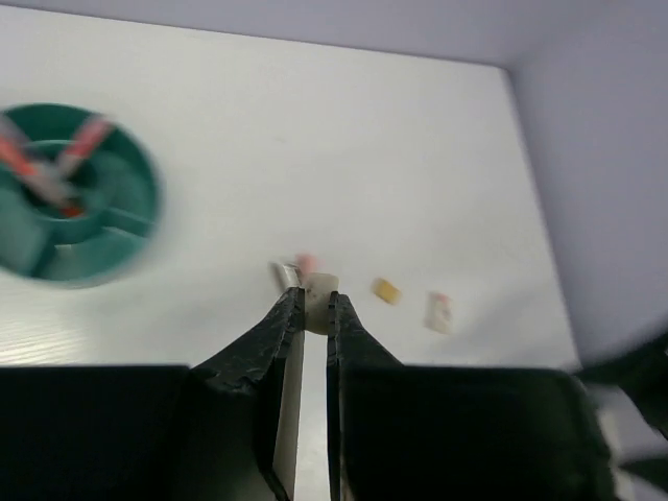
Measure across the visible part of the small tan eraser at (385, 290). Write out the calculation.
Physical span ≈ 4.6 cm
Edge pixels: (374, 282), (398, 301)
Apparent span = √((398 − 374)² + (301 − 282)²) = 31 px
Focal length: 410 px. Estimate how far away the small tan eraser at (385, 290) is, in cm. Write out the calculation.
Distance = focal length × physical span ÷ apparent span = 410 × 4.6 ÷ 31 = 60.8 cm
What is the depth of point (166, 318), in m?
0.435
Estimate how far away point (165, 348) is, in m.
0.430
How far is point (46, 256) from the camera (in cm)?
34.0
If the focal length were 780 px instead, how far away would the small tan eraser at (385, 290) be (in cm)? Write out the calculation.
Distance = focal length × physical span ÷ apparent span = 780 × 4.6 ÷ 31 = 115.7 cm
